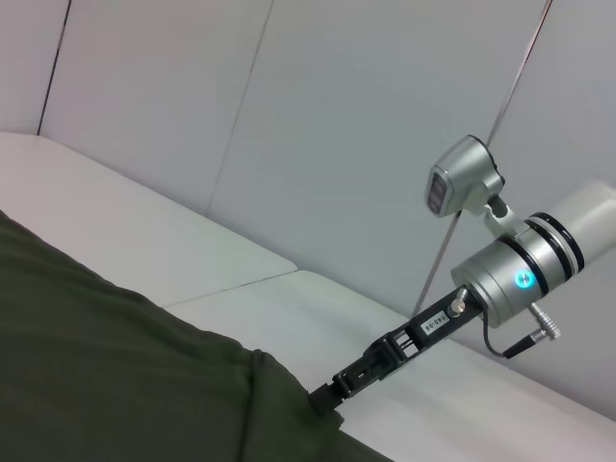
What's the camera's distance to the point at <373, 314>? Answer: 0.769 m
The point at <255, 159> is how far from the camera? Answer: 0.879 m
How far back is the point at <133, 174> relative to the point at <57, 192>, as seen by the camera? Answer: 0.190 m
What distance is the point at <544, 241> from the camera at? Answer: 0.452 m
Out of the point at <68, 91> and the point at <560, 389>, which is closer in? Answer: the point at <560, 389>
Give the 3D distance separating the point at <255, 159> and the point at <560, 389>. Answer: 0.515 m
